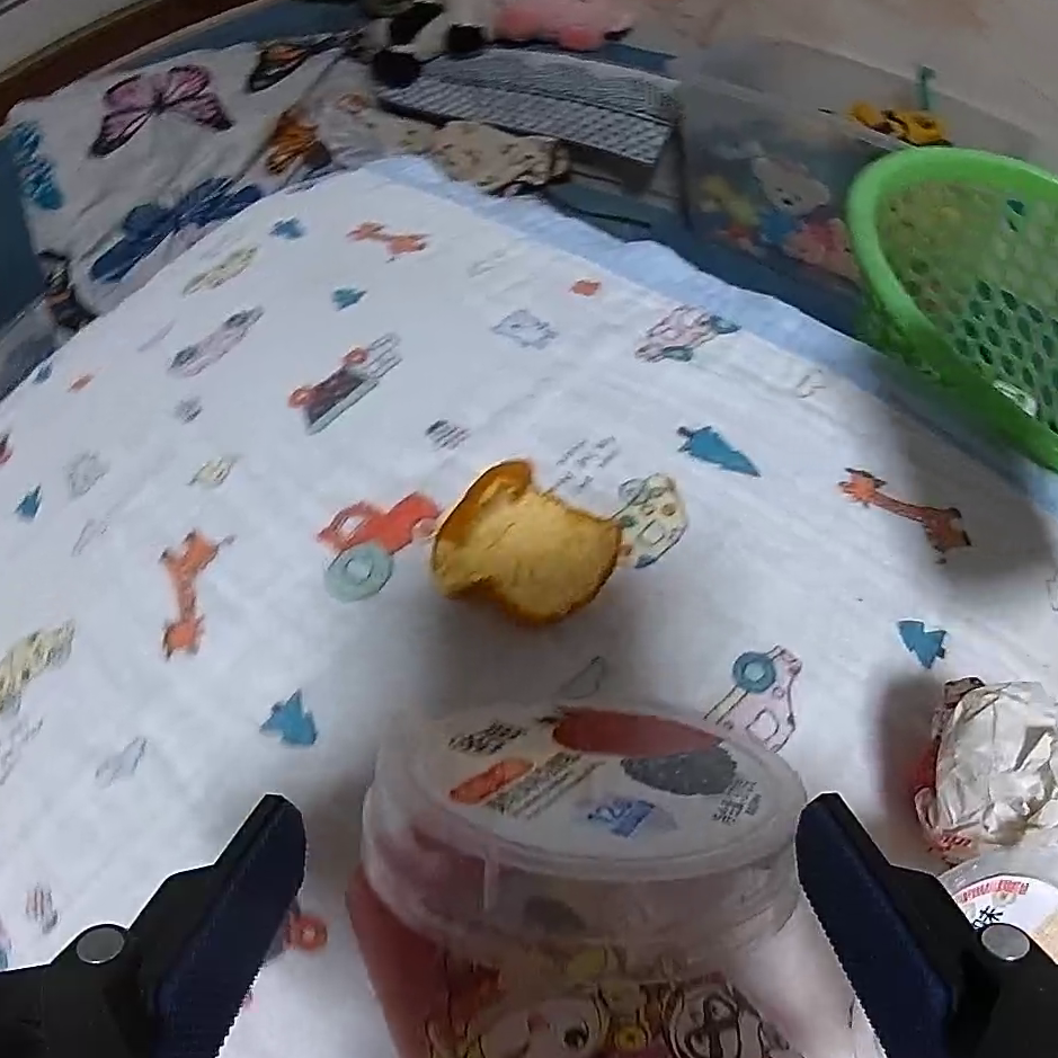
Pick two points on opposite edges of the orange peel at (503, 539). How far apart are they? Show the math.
Real size ~ 4.9 cm
Endpoints: (453, 506), (592, 599)
Apparent size = sqrt((592 - 453)**2 + (599 - 506)**2) = 167 px
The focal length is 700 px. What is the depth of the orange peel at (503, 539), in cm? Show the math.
Depth = focal length * real size / apparent size = 700 * 4.9 / 167 = 20.5 cm
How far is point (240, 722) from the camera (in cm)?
19.5
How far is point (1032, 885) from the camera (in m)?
0.119
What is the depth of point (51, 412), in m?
0.279
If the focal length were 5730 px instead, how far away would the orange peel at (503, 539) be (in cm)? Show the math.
Depth = focal length * real size / apparent size = 5730 * 4.9 / 167 = 168.1 cm
